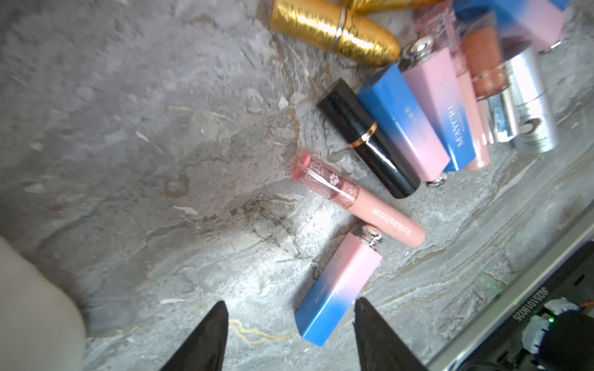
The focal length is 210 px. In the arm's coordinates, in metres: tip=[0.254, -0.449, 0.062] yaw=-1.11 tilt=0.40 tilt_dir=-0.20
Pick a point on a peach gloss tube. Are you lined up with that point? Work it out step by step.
Peach gloss tube: pixel (312, 173)
Going straight down, the gripper lands at: (274, 260)
Offset right in the image ≈ 0.020 m
Offset up in the image ≈ 0.055 m
Image right, in the arm's axes = (cos(yaw), sin(yaw)) = (cos(-1.11), sin(-1.11)) = (0.445, -0.896)
Image up, in the arm's axes = (-sin(yaw), cos(yaw)) = (0.896, 0.445)
Move = offset right × image right + offset up × image up = 0.020 × (0.445, -0.896) + 0.055 × (0.896, 0.445) = (0.058, 0.007) m
Goal = tip + move = (0.254, -0.449) + (0.058, 0.007) = (0.312, -0.442) m
Distance to move = √(0.058² + 0.007²) = 0.058 m
Lined up (within 0.02 m)? 0.058 ≥ 0.02, so no
